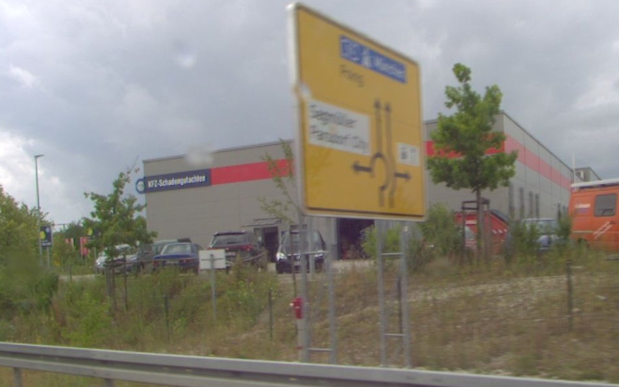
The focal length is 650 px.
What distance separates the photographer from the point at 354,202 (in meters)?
7.03

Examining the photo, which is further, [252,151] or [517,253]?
[252,151]

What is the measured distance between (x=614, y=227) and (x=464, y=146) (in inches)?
222

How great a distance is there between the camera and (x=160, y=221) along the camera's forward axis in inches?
1731

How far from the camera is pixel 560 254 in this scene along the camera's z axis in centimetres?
1492

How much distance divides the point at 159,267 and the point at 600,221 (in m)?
15.3

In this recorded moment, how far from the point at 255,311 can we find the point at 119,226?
237 inches

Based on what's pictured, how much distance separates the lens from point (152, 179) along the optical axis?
44366 mm

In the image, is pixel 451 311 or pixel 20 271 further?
pixel 20 271

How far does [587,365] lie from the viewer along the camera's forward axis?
810cm

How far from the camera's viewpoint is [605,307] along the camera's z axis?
33.3ft

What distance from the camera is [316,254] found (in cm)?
2273

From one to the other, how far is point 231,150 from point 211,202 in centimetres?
346

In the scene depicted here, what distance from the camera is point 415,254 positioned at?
17.3 metres

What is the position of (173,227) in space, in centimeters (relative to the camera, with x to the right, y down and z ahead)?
(-892, 220, 4342)

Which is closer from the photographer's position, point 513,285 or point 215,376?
point 215,376

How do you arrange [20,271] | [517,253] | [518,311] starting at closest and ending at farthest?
[518,311], [517,253], [20,271]

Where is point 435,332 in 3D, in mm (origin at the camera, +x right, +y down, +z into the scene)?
(2174, 2299, 10828)

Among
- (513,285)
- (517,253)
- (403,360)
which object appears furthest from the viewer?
(517,253)

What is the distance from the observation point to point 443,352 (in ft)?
31.8

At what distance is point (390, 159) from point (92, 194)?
17.5m

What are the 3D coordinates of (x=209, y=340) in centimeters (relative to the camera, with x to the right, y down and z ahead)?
(-201, 285, 1299)

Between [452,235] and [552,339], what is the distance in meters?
7.65
